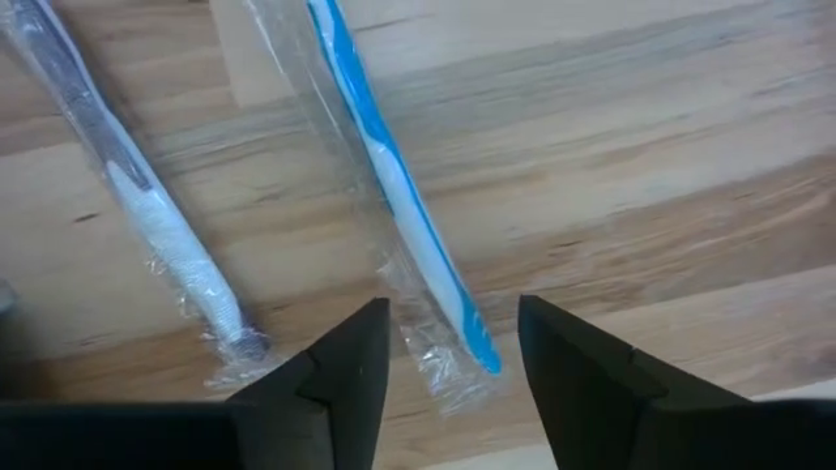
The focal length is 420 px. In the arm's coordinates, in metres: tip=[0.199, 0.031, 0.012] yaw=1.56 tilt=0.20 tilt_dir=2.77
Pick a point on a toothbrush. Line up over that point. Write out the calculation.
Toothbrush: at (419, 234)
Going straight down, the gripper lands at: (448, 290)
Offset right in the picture ≈ -0.008 m
Offset up in the picture ≈ 0.018 m
Picture right, in the arm's axes = (cos(yaw), sin(yaw)) = (cos(1.56), sin(1.56)) = (0.011, 1.000)
Picture up, in the arm's axes = (-sin(yaw), cos(yaw)) = (-1.000, 0.011)
Move = offset right × picture right + offset up × picture up = -0.008 × (0.011, 1.000) + 0.018 × (-1.000, 0.011) = (-0.018, -0.008) m
Target = tip + move = (0.199, 0.031) + (-0.018, -0.008) = (0.181, 0.023) m
Length of the move = √((-0.018)² + (-0.008)²) = 0.01970 m
Lined up to begin with (within 0.02 m)? 0.01970 < 0.02, so yes
